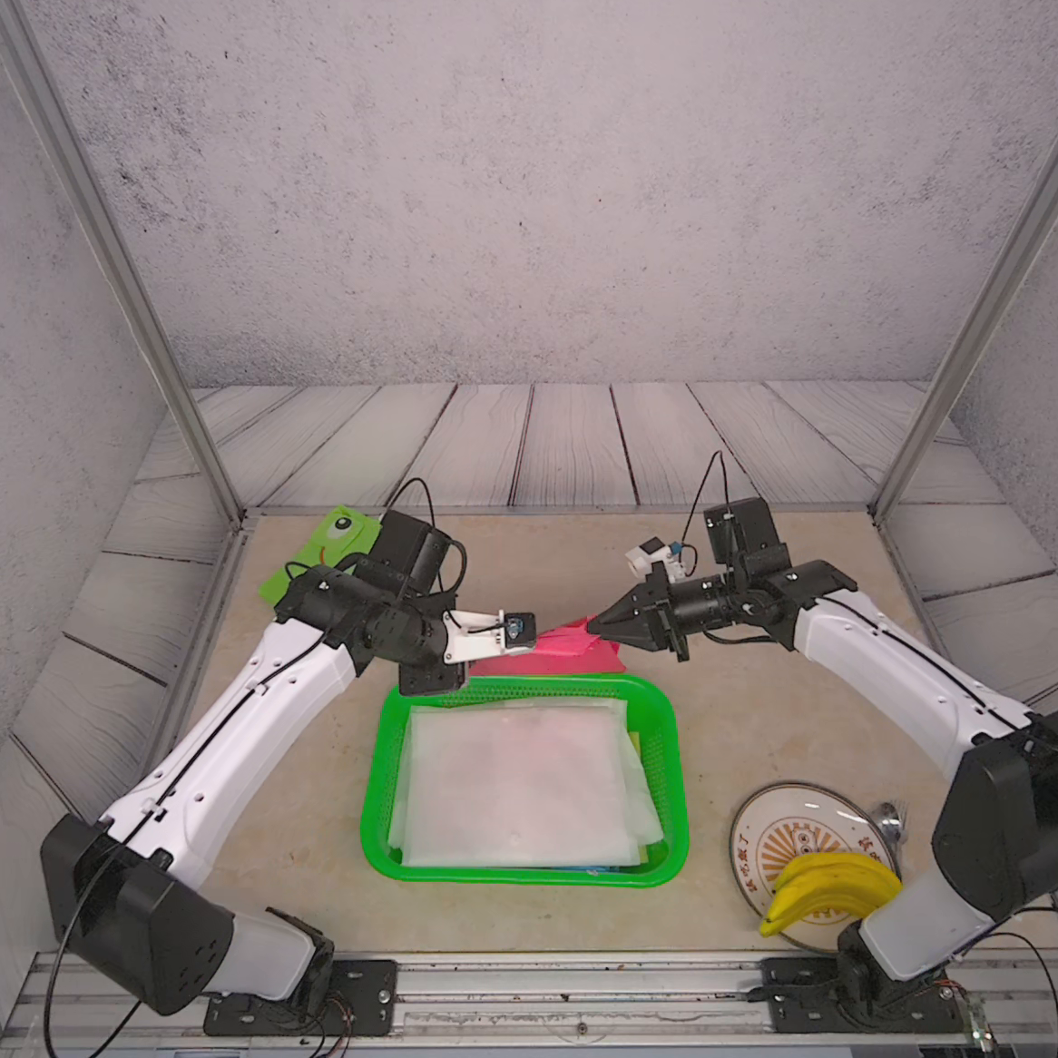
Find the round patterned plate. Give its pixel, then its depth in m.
(778, 825), 0.865 m
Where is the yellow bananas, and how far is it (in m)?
(815, 886), 0.753 m
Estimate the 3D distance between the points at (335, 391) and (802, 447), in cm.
79.0
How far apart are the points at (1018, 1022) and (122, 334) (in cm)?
137.8
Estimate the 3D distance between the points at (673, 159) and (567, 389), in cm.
35.1
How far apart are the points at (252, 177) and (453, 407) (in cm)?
41.3
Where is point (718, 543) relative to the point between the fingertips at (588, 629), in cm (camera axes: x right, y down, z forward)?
12.6, -9.6, -7.0
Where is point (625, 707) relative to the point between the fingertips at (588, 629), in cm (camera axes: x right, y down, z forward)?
6.1, 11.4, 12.2
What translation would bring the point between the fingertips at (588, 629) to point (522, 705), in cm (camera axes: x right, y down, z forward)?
-7.4, 11.3, 12.9
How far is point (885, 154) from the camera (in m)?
0.836
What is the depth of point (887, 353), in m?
1.035
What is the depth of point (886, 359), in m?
1.046
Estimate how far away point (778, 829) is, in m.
0.864
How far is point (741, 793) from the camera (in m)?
0.889
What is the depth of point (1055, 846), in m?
0.464
